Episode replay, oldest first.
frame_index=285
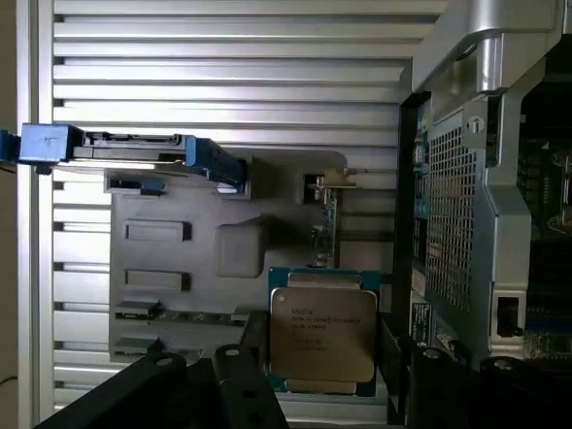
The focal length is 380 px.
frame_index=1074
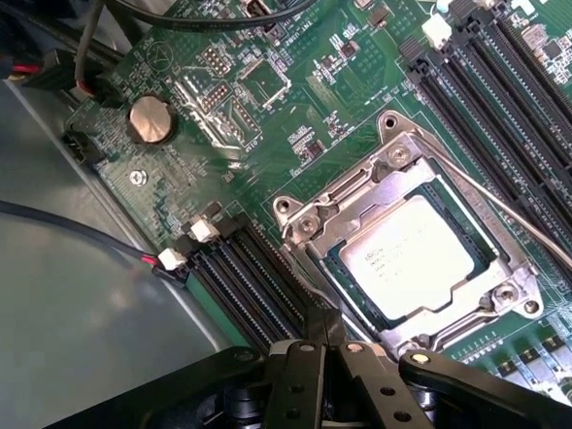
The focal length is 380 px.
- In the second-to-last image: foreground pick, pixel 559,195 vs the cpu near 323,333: the cpu near 323,333
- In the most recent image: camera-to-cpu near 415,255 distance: 15 centimetres
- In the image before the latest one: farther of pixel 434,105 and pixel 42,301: pixel 42,301
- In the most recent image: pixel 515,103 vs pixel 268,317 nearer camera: pixel 515,103
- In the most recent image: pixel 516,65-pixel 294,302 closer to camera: pixel 516,65
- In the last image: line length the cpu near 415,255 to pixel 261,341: 8 centimetres
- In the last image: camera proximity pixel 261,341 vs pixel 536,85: pixel 536,85
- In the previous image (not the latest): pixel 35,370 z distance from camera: 38 centimetres
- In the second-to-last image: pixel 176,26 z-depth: 36 centimetres
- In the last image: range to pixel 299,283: 17 centimetres
